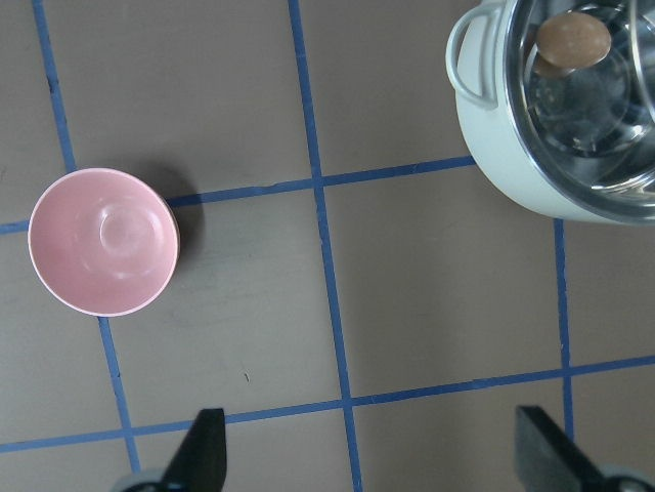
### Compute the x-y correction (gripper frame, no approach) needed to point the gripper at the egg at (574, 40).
19.2 centimeters right; 20.5 centimeters up

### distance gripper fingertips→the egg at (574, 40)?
37.9 centimeters

